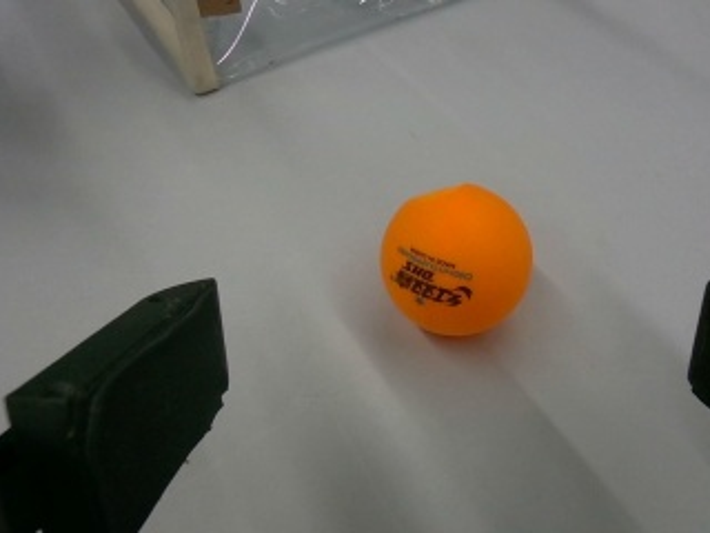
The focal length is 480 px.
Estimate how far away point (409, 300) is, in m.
0.117
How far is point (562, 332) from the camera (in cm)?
13.9
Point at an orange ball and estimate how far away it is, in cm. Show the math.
Pixel: (458, 243)
Edges: (382, 259), (531, 259)
Span in pixels = 531 − 382 = 149 px
Actual span ≈ 3.6 cm
Distance = focal length × actual span ÷ span in pixels = 480 × 3.6 ÷ 149 = 11.6 cm
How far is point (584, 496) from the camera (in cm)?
11.6
